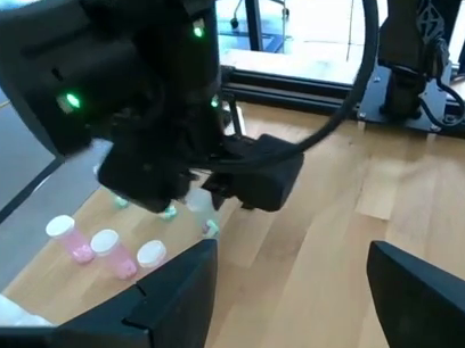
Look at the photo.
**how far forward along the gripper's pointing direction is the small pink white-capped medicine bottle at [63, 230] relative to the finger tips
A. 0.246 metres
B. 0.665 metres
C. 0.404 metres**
A.

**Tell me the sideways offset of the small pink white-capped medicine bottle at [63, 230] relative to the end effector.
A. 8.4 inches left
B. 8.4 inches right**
A.

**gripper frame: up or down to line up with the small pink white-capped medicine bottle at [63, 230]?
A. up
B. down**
B.

